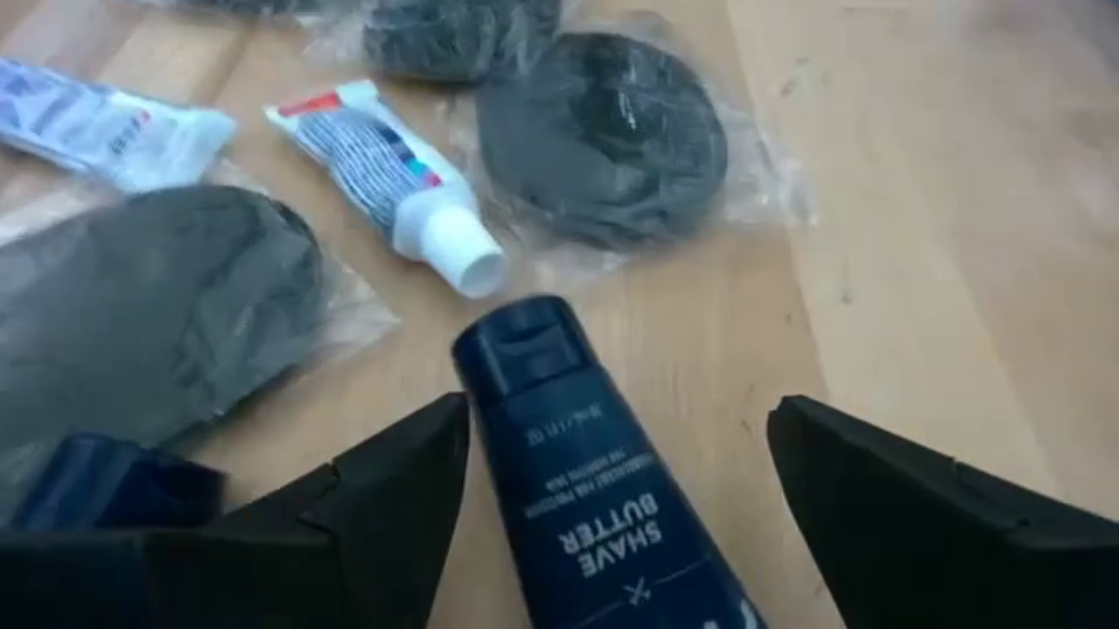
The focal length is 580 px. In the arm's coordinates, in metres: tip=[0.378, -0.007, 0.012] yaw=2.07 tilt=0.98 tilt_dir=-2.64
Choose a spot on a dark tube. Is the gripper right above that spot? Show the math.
Dark tube: pixel (586, 435)
Spot straight below the gripper: (618, 418)
Gap right in the image ≈ -0.006 m
Gap up in the image ≈ -0.006 m
Image right, in the arm's axes = (cos(yaw), sin(yaw)) = (cos(2.07), sin(2.07)) = (-0.479, 0.878)
Image up, in the arm's axes = (-sin(yaw), cos(yaw)) = (-0.878, -0.479)
Move = gap right × image right + gap up × image up = -0.006 × (-0.479, 0.878) + (-0.006) × (-0.878, -0.479) = (0.008, -0.002) m
Goal = tip + move = (0.378, -0.007) + (0.008, -0.002) = (0.386, -0.009) m
Distance to move = √(0.008² + (-0.002)²) = 0.008 m
Lined up (within 0.02 m)? 0.008 < 0.02, so yes
